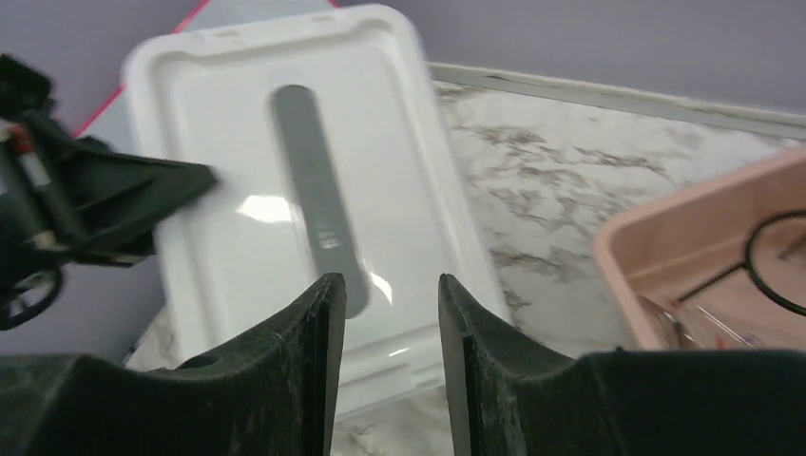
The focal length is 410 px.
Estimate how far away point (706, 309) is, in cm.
39.0
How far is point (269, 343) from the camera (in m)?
0.084
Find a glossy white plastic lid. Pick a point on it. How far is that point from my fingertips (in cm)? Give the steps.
Where the fingertips would meet: at (390, 283), depth ≈ 14.9 cm
Glossy white plastic lid: at (289, 100), depth ≈ 30.7 cm
Forward = object depth − fingertip depth = 30.7 − 14.9 = 15.8 cm
Right of the fingertips ≈ -8.1 cm
Down from the fingertips ≈ -11.6 cm
Total distance = √(forward² + right² + down²) = √(15.8² + (-8.1)² + (-11.6)²) = 21.2 cm
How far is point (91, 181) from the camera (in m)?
0.256
